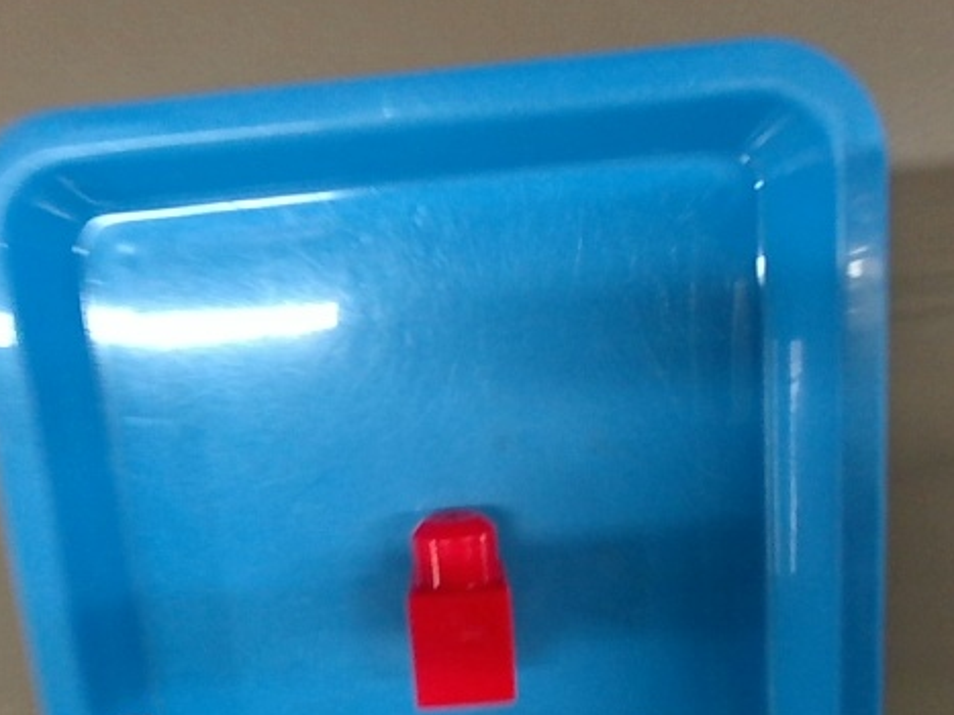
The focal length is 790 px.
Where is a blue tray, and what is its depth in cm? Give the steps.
Pixel: (566, 297)
Edge pixels: (13, 560), (881, 473)
Size in the image = √((881 − 13)² + (560 − 473)²) = 872 px
True size ≈ 26.5 cm
Distance from the camera = focal length × true size / size in the image = 790 × 26.5 / 872 = 24.0 cm
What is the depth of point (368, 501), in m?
0.27
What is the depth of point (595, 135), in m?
0.23
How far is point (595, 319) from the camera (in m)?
0.25
